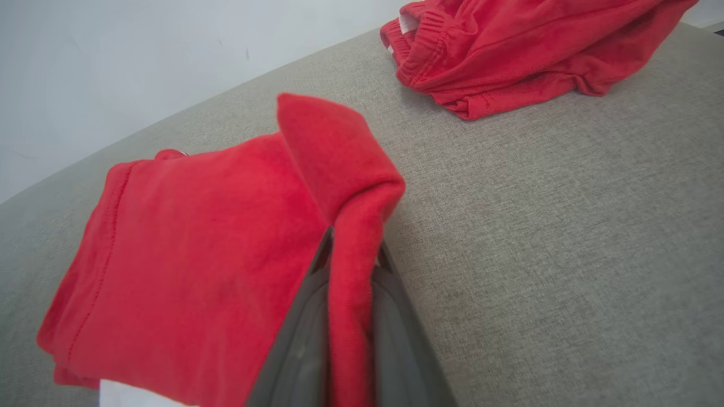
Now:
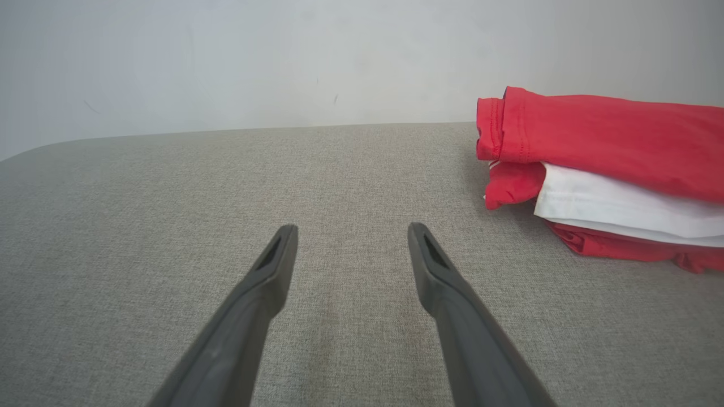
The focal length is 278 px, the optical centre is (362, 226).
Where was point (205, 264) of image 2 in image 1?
hidden
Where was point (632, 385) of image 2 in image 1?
[523, 233]
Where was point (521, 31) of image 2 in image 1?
out of view
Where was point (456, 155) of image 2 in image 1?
[353, 64]
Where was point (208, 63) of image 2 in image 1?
[105, 66]
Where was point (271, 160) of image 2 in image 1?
[175, 139]
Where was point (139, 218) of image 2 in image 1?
[64, 239]
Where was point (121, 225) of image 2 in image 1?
[51, 251]
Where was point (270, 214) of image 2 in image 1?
hidden
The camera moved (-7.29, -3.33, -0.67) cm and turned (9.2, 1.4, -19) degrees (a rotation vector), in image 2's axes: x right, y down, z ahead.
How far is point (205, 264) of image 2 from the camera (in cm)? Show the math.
Same point in image 1: hidden, so can't triangulate
Depth by eye ≈ 19.9 cm
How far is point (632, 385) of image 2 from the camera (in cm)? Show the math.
Same point in image 1: (523, 233)
Lens distortion: too large to triangulate
Depth by eye ≈ 13.2 cm
